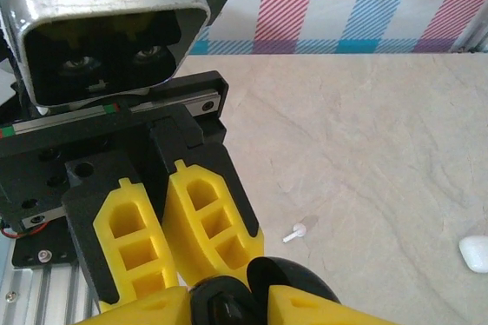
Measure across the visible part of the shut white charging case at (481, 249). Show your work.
Real size ≈ 4.5 cm
Opposite edges: (481, 235), (481, 273)
Apparent size = 273 - 235 = 38 px
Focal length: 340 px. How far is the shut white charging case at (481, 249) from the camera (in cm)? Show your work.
Depth = focal length · real size / apparent size = 340 · 4.5 / 38 = 40.3 cm
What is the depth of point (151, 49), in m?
0.103
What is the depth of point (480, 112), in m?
0.566
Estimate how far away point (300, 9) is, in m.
0.606
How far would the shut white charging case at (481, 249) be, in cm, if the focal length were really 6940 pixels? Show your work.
Depth = focal length · real size / apparent size = 6940 · 4.5 / 38 = 821.8 cm
